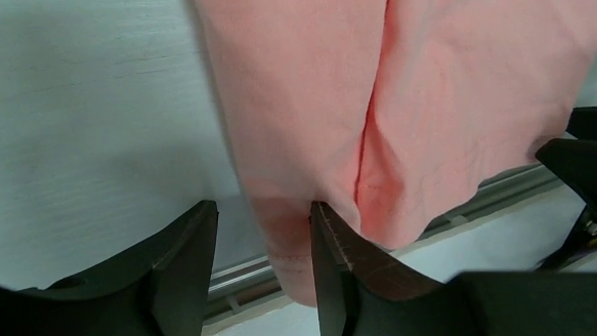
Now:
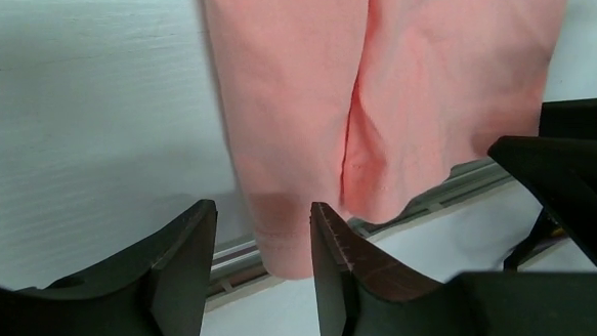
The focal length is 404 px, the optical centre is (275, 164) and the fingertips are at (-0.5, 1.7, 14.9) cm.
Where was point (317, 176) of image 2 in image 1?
[328, 196]
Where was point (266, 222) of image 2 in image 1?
[279, 244]
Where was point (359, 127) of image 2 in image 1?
[375, 147]
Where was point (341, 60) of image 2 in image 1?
[354, 80]
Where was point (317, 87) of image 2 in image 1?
[328, 105]
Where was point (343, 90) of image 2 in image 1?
[356, 110]
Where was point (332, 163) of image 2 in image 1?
[344, 184]
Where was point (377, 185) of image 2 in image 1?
[393, 210]
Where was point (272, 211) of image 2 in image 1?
[284, 230]
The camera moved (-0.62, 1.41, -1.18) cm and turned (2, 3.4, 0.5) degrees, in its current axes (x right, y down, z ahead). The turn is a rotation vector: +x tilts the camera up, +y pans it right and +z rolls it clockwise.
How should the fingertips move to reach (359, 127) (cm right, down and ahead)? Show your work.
Match in image 1: (375, 147)
Lens distortion: small
Without the rotation = (375, 147) rotated by (-2, -3.4, -0.5) degrees = (350, 160)
Parallax in y = 160 - 127 = 33 px
Pixels from centre = 160 - 164 = -4 px
Depth = (focal length * move down - pixels from centre * move ahead) / parallax = (404 * 1.41 - (-4) * (-1.18)) / 33 = (569.64 - 4.72) / 33 = 564.92 / 33 = 17.1 cm
Right of the camera = (x - centre x) * depth / focal length = (359 - 275) * 17.1 / 404 = 3.6 cm
Down from the camera = (y - centre y) * depth / focal length = (127 - 164) * 17.1 / 404 = -1.6 cm
From the fingertips = (right, down, depth) - fingertips = (3.6, -1.6, 17.1) - (-0.5, 1.7, 14.9) = (4.1, -3.3, 2.2) cm
Would closing now pinch that exact spot? no
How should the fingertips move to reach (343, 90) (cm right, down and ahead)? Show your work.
Match in image 1: (356, 110)
Lens distortion: small
Without the rotation = (356, 110) rotated by (-2, -3.4, -0.5) degrees = (331, 124)
Parallax in y = 124 - 90 = 34 px
Pixels from centre = 124 - 164 = -40 px
Depth = (focal length * move down - pixels from centre * move ahead) / parallax = (404 * 1.41 - (-40) * (-1.18)) / 34 = (569.64 - 47.2) / 34 = 522.44 / 34 = 15.4 cm
Right of the camera = (x - centre x) * depth / focal length = (343 - 275) * 15.4 / 404 = 2.6 cm
Down from the camera = (y - centre y) * depth / focal length = (90 - 164) * 15.4 / 404 = -2.8 cm
From the fingertips = (right, down, depth) - fingertips = (2.6, -2.8, 15.4) - (-0.5, 1.7, 14.9) = (3.1, -4.5, 0.5) cm
Would closing now pinch that exact spot? no
